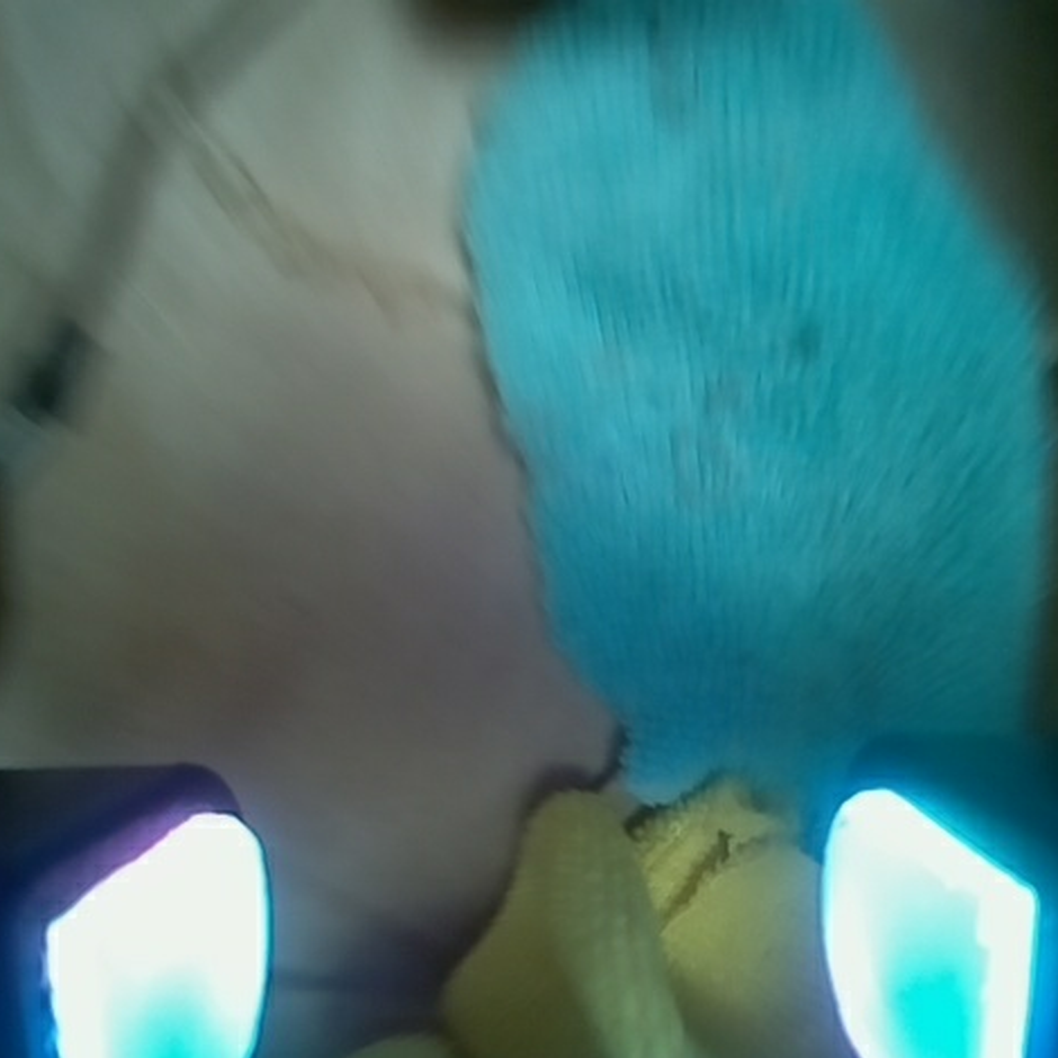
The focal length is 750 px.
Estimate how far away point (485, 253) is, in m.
0.099
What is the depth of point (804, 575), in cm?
10.1
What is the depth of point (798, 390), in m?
0.098
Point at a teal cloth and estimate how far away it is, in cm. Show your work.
Position in the image: (770, 383)
Edges: (512, 437), (1032, 309)
Size in the image = sqrt((1032 - 512)**2 + (437 - 309)**2) = 536 px
True size ~ 7.4 cm
Depth = focal length * true size / size in the image = 750 * 7.4 / 536 = 10.4 cm
